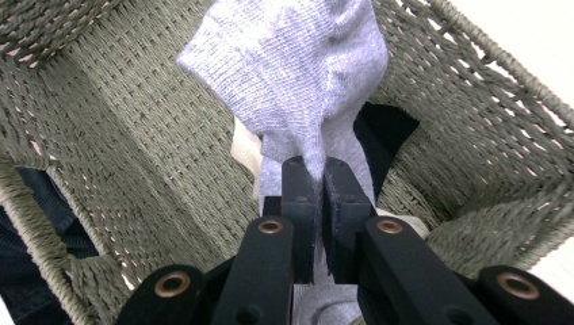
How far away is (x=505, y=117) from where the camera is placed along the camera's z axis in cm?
17.0

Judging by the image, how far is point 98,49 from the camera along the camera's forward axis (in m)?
0.307

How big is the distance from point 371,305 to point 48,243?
0.598ft

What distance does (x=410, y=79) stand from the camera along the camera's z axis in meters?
0.222

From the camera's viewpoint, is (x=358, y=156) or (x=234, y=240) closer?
(x=358, y=156)

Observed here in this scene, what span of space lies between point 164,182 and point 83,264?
110 millimetres

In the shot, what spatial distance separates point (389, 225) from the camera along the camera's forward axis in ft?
0.242

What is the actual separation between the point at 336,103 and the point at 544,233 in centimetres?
12.5

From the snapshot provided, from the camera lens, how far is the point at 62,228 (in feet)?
0.983

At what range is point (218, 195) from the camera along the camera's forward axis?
271 millimetres

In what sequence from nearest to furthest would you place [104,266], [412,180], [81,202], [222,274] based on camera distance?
[222,274]
[104,266]
[81,202]
[412,180]

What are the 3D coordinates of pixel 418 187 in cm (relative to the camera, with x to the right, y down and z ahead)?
(11.4, 2.2, 25.2)

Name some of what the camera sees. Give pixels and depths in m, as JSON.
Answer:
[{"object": "grey sock", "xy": [298, 87], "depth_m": 0.090}]

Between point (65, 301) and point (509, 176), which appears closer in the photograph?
point (65, 301)

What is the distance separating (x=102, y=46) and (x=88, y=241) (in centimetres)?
20.0

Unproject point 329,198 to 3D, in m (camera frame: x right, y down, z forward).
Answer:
(0.013, 0.011, 0.087)

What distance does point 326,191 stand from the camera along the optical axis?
0.091m

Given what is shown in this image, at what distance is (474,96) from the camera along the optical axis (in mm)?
180
